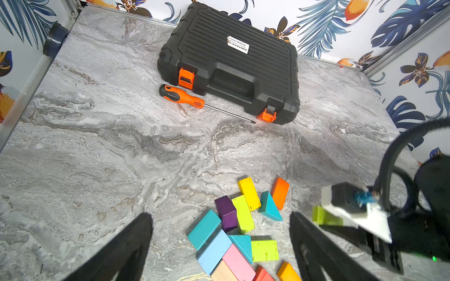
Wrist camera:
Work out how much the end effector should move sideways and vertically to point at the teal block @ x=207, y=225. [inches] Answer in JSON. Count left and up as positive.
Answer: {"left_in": 1.0, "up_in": -7.3}
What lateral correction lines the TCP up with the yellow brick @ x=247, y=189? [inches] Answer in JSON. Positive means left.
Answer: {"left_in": -2.2}
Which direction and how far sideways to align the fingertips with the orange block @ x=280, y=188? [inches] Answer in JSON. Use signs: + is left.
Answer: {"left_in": -5.3}
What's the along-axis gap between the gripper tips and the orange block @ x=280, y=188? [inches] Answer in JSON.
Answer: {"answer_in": 8.0}
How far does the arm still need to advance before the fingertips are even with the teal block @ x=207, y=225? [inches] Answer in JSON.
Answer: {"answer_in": 4.9}
